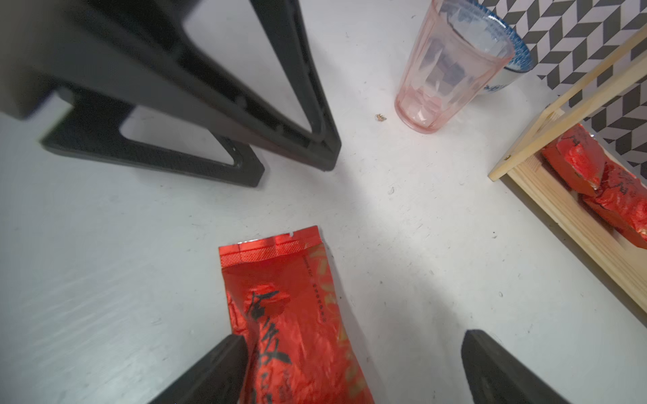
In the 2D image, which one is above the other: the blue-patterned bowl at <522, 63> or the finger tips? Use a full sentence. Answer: The blue-patterned bowl at <522, 63> appears above the finger tips in the 2D image.
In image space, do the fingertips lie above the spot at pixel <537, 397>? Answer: Yes.
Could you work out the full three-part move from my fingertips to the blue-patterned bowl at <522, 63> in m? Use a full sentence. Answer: Getting the fingertips onto the blue-patterned bowl at <522, 63> requires moving 0.197 meters to the right, 0.112 meters up and 0.223 meters forward.
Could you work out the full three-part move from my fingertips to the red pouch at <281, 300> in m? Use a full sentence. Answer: Getting the fingertips onto the red pouch at <281, 300> requires moving 0.028 meters to the left, 0.002 meters up and 0.017 meters forward.
